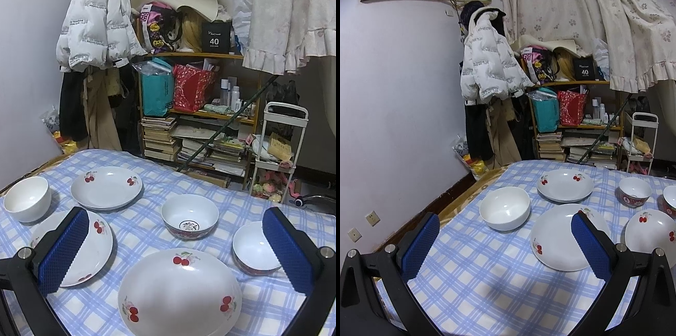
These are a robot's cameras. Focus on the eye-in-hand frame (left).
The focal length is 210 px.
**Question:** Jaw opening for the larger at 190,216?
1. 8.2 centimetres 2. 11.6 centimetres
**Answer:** 2.

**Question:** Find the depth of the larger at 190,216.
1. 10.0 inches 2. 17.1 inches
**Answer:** 2.

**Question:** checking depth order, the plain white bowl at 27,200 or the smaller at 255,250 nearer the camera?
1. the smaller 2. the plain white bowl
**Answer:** 1.

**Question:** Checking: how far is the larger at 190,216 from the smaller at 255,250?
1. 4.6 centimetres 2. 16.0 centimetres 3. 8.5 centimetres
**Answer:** 2.

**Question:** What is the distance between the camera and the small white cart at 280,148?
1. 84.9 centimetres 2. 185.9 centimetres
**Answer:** 1.

